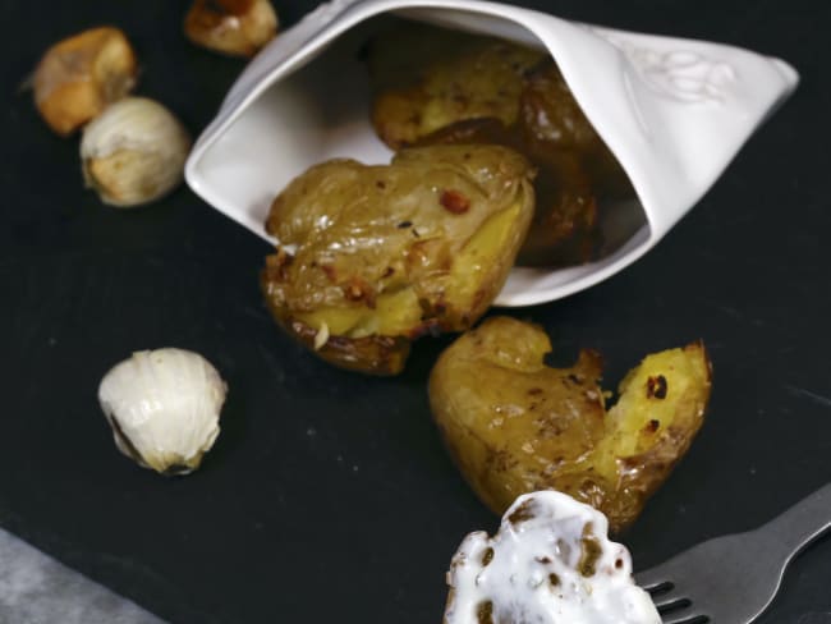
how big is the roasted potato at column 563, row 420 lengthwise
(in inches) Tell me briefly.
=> 2.3 in, roughly.
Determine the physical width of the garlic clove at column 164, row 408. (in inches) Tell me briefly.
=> I'd estimate 1.1 in.
